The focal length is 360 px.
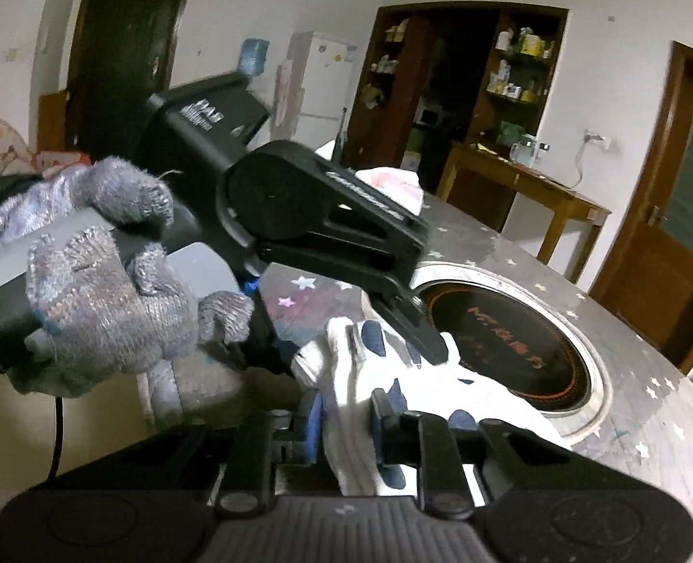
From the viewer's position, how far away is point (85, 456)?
152 millimetres

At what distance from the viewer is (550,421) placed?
0.26 meters

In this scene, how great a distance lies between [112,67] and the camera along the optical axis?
7.545 feet

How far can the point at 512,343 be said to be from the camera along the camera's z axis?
1.191ft

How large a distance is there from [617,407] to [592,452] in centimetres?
10.5

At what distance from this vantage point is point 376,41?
3210 mm

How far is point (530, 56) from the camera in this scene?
1935mm

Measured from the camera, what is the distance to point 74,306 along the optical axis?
0.10 m

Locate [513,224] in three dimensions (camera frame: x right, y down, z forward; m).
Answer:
(1.137, -0.407, 2.261)

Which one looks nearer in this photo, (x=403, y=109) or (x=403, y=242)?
(x=403, y=242)

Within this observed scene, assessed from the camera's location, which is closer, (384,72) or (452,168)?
(452,168)

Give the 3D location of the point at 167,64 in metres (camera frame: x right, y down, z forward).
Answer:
(-1.606, -2.017, 2.545)

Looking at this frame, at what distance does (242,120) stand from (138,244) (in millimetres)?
81

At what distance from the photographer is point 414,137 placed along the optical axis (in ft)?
11.51

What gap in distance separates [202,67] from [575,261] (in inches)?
134.33

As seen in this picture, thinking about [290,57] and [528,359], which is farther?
[290,57]

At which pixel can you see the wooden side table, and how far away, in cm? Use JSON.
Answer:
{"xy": [529, 188], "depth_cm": 144.3}

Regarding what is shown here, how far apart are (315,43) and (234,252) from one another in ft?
10.75

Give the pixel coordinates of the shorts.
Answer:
[359,411]
